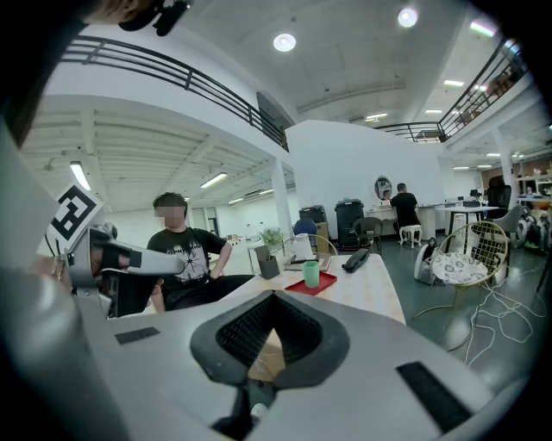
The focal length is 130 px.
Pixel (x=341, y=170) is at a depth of 2.91 m.
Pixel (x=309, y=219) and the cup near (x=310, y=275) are 1.94 m apart.
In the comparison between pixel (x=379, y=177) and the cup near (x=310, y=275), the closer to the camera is the cup near (x=310, y=275).
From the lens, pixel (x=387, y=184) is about 2.48 m away.
